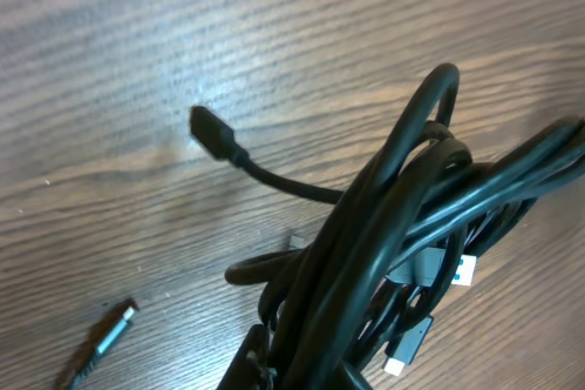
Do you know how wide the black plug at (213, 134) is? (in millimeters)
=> 18 mm
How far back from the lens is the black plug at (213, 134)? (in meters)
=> 0.221 m
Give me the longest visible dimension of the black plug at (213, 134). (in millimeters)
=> 39 mm
